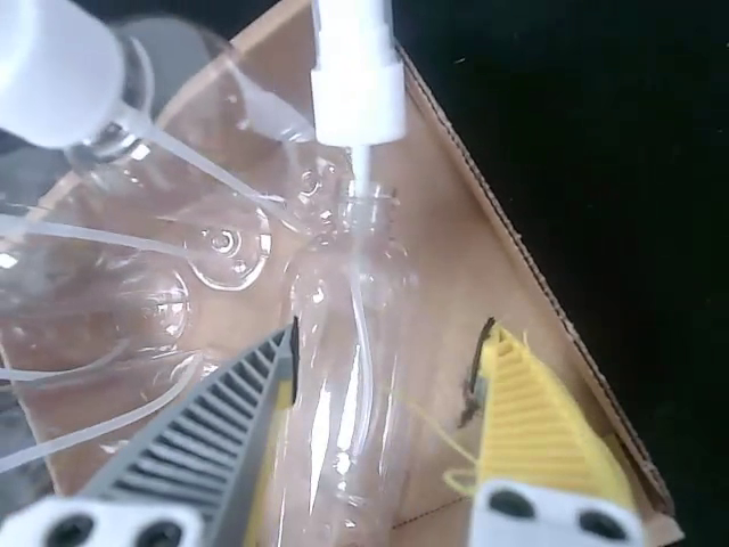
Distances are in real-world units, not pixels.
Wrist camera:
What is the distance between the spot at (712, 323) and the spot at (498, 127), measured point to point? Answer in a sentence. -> The 3D distance between the spot at (712, 323) and the spot at (498, 127) comes to 85 millimetres.
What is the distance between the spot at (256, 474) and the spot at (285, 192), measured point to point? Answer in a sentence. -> The 3D distance between the spot at (256, 474) and the spot at (285, 192) comes to 115 millimetres.
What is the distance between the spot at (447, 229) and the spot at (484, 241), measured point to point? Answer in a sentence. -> The 3D distance between the spot at (447, 229) and the spot at (484, 241) comes to 13 millimetres.
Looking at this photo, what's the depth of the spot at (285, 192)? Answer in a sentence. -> The spot at (285, 192) appears at a camera distance of 189 millimetres.
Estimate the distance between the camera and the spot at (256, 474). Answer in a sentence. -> As far as I can tell, the spot at (256, 474) is 95 millimetres from the camera.
